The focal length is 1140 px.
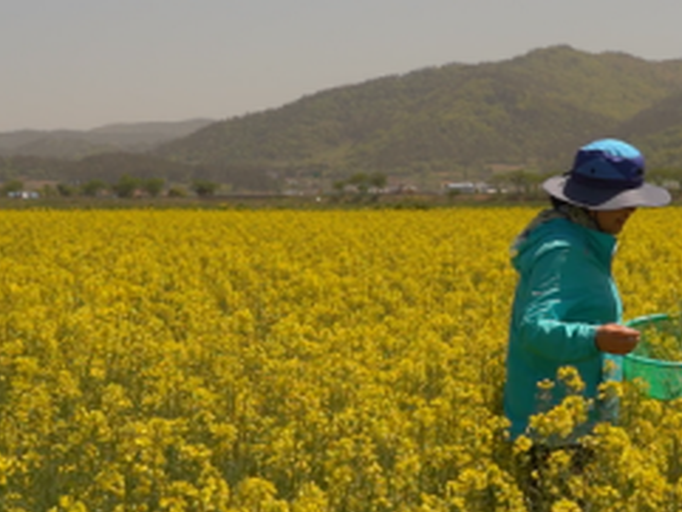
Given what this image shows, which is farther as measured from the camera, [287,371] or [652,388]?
[287,371]

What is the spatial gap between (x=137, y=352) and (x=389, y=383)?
2576mm

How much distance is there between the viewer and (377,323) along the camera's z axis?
11.3 meters

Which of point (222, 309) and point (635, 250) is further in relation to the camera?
point (635, 250)

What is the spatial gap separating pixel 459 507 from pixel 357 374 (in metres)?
2.81

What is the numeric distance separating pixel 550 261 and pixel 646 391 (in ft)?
2.59

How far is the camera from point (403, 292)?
46.1 ft

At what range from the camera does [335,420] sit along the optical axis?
19.9ft

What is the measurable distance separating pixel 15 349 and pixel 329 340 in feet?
8.52

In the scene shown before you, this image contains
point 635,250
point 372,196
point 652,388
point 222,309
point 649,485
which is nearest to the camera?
point 649,485

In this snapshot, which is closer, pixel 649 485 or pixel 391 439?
pixel 649 485

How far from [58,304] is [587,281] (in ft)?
31.5

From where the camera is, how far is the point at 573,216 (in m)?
4.77

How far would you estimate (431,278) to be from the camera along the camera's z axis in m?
15.6

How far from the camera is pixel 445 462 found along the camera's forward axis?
18.3 ft

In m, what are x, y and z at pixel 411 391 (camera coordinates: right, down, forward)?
(0.49, 0.94, 7.87)

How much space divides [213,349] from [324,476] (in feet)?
10.9

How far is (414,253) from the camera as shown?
1956 cm

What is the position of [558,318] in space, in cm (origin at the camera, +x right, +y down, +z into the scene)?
(90, 26, 463)

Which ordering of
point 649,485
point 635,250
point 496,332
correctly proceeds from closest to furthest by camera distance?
1. point 649,485
2. point 496,332
3. point 635,250

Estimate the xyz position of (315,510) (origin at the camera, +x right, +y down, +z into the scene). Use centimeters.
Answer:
(-9, 94, 426)

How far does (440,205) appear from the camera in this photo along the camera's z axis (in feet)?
165

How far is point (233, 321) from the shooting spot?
11229 millimetres
